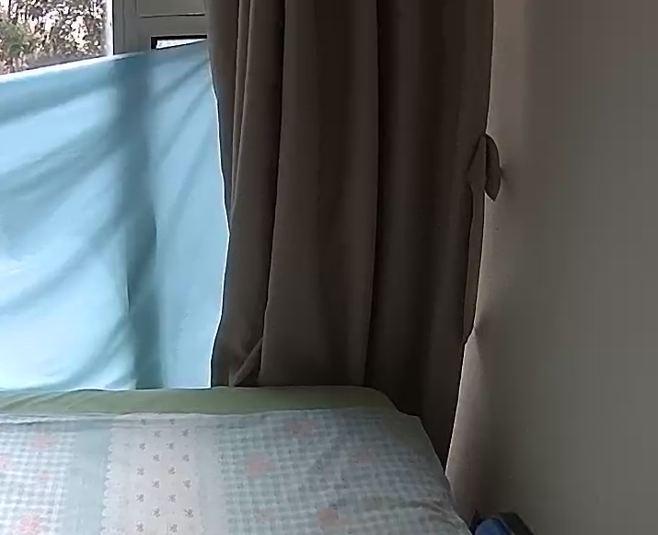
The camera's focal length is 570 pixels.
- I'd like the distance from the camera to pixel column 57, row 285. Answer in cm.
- ~111.8 centimetres
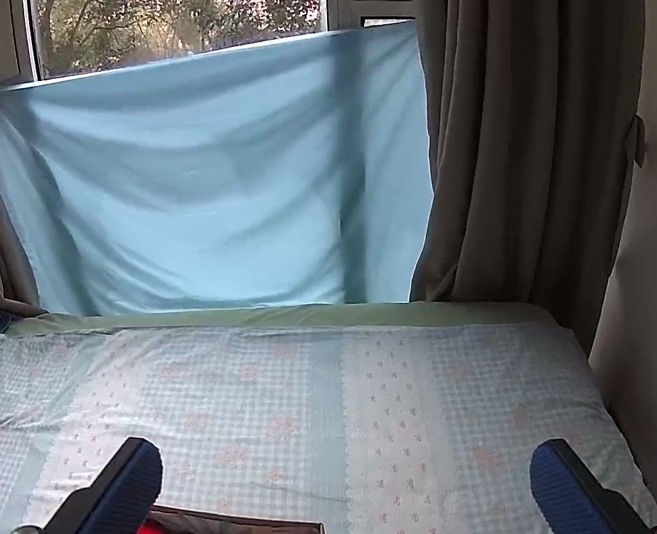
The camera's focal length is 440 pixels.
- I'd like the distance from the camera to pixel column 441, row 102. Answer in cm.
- ~82.5 centimetres
